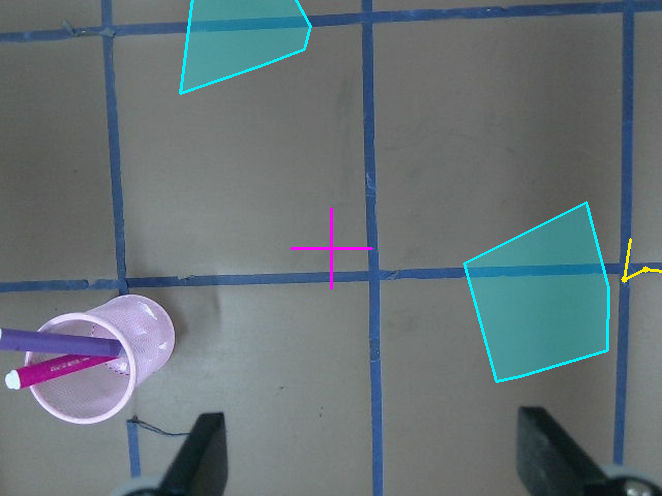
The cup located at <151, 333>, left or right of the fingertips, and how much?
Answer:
17.6 centimetres left
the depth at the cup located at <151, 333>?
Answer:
43.2 centimetres
